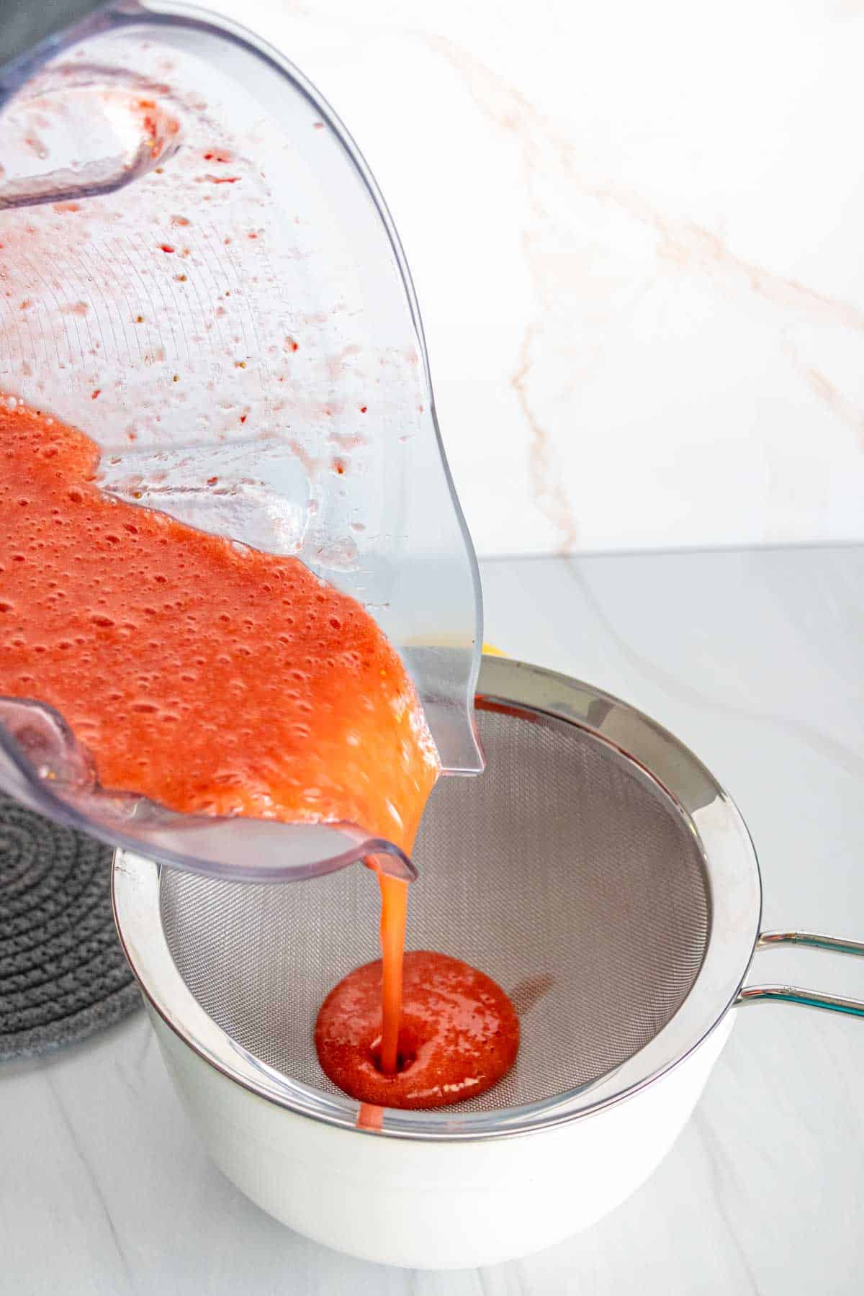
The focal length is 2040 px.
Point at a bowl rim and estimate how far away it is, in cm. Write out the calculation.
Location: (562, 1107)
Edge pixels: (184, 1040), (749, 848)
Span in pixels = sqrt((749 - 184)^2 + (1040 - 848)^2) = 597 px
Actual span: about 17.1 cm
Depth = focal length * actual span / span in pixels = 2040 * 17.1 / 597 = 58.4 cm
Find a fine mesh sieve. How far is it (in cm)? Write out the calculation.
Location: (489, 905)
Edge pixels: (179, 971), (703, 870)
Span in pixels = sqrt((703 - 179)^2 + (971 - 870)^2) = 534 px
Actual span: about 17.9 cm
Depth = focal length * actual span / span in pixels = 2040 * 17.9 / 534 = 68.4 cm
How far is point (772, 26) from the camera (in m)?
0.775
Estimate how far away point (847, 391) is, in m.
0.881
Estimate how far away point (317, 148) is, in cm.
55.3
